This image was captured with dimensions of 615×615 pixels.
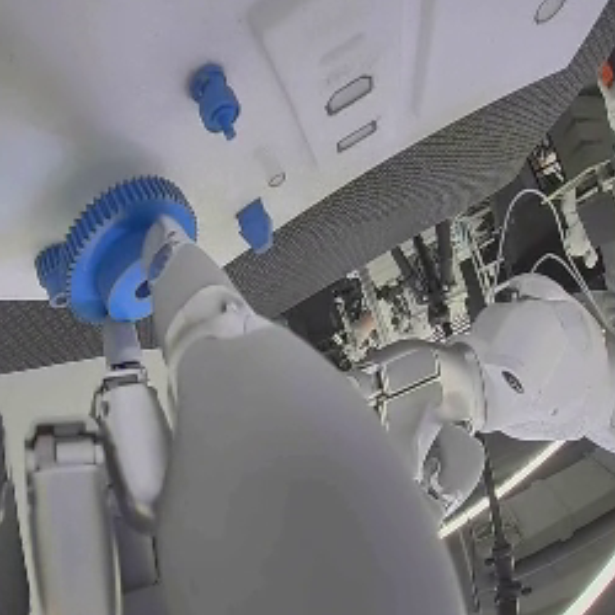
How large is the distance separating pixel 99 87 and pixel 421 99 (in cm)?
17.0

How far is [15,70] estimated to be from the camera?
0.060m

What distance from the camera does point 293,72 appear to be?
122 millimetres

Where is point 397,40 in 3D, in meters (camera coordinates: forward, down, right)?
(0.131, -0.092, 0.043)

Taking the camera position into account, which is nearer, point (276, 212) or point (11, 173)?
point (11, 173)

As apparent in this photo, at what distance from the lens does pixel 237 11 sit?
9.3cm

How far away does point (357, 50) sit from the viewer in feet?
0.414

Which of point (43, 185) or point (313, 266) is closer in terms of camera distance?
point (43, 185)

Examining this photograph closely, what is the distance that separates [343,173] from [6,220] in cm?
21.1

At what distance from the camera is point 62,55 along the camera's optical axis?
0.068 meters

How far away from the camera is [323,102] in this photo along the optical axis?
0.147 metres

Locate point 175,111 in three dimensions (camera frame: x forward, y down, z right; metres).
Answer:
(0.115, -0.062, -0.046)

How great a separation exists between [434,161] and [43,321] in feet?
1.174

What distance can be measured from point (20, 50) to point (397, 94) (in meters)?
0.167

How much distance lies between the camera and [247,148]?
161 mm

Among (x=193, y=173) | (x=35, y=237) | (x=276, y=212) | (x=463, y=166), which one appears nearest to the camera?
(x=35, y=237)

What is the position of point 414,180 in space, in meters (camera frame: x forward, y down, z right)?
(0.341, -0.105, 0.113)

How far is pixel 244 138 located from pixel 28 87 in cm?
10.0

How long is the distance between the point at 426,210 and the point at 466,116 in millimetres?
239

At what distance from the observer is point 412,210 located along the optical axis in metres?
0.448

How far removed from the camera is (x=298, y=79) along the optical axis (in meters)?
0.126

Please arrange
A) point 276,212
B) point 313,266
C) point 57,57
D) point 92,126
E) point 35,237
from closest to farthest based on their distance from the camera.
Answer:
point 57,57 < point 92,126 < point 35,237 < point 276,212 < point 313,266
